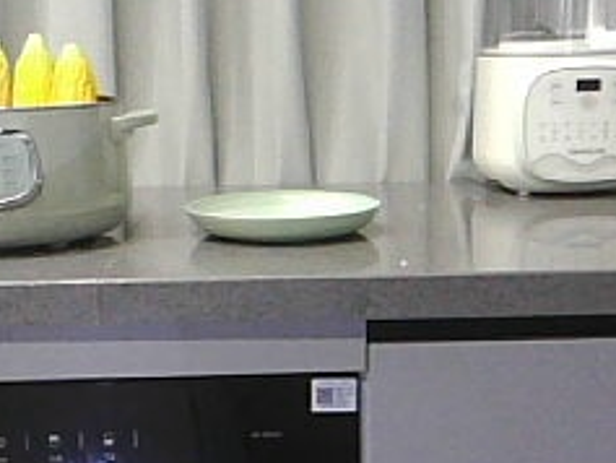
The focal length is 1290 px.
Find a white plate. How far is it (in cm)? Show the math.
Position in the image: (258, 211)
Endpoints: (193, 215), (372, 215)
Size in pixels = 372 − 193 = 179 px
Actual size ≈ 17.5 cm
Distance from the camera = focal length × actual size ÷ size in pixels = 1290 × 17.5 ÷ 179 = 126.1 cm
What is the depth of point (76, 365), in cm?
111.4
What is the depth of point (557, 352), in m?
1.122
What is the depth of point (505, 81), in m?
1.515
